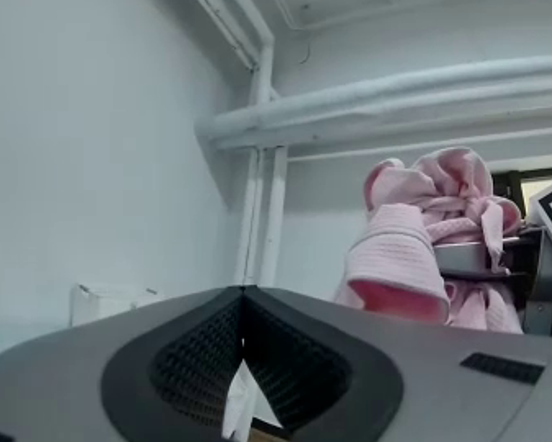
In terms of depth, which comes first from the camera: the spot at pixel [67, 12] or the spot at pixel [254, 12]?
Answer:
the spot at pixel [67, 12]
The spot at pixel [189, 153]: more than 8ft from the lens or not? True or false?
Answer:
false
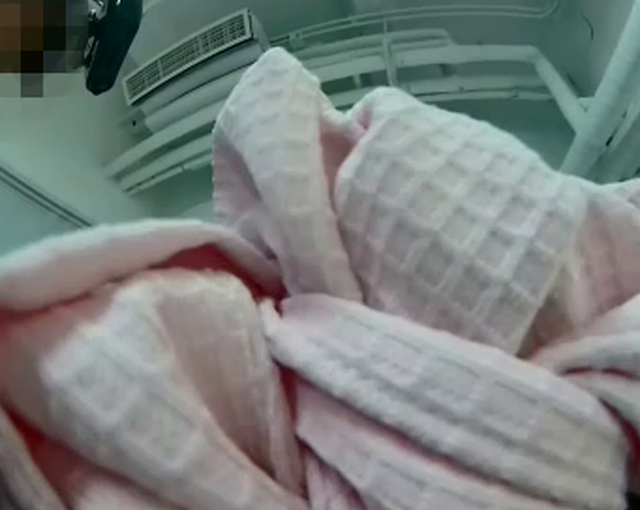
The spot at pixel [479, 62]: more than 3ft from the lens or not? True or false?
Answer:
true
